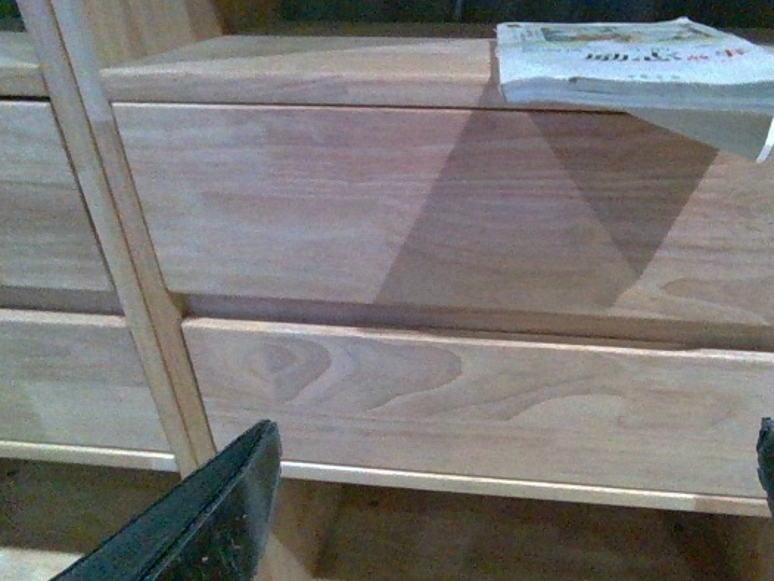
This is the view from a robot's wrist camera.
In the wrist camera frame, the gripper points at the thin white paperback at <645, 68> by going up.
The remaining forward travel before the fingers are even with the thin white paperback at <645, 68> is 0.24 meters.
